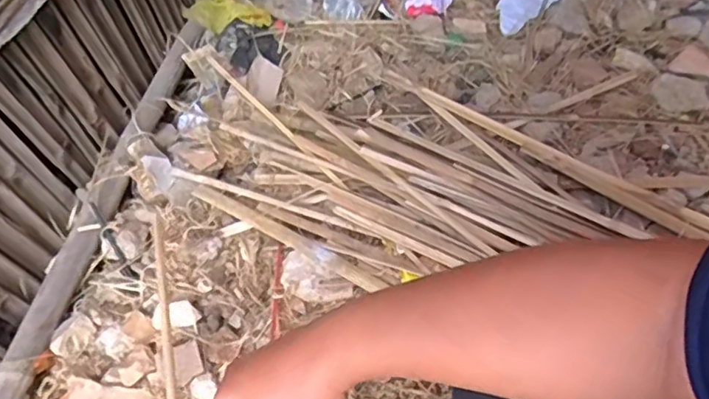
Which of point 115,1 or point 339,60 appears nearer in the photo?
point 115,1

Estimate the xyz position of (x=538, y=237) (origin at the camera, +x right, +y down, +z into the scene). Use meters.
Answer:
(0.280, 0.058, 0.855)

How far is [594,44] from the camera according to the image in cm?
111.5

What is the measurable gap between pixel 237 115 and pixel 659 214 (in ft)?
2.536

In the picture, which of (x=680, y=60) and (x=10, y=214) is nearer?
(x=10, y=214)

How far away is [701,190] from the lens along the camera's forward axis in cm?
89.5

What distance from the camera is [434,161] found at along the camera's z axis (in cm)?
93.9

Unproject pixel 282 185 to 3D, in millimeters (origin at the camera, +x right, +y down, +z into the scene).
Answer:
(-123, -24, 1017)

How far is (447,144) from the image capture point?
100.8 cm

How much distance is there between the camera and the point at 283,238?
3.046 feet

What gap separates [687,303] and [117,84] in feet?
3.328

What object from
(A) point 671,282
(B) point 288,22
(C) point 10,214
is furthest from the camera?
(B) point 288,22

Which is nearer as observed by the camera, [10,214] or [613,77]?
[10,214]

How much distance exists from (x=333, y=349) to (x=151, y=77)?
3.103 ft

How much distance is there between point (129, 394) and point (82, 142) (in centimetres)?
42.3

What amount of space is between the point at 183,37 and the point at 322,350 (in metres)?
1.036

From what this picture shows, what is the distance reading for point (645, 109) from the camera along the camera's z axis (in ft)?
3.294

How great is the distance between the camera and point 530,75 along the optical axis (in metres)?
1.114

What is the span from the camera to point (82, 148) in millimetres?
979

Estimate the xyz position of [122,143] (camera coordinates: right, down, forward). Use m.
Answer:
(-0.402, -0.098, 1.041)

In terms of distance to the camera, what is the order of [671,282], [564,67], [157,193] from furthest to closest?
[564,67]
[157,193]
[671,282]

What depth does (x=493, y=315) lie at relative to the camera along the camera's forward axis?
1.131ft

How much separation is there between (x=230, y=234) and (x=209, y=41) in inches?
19.64
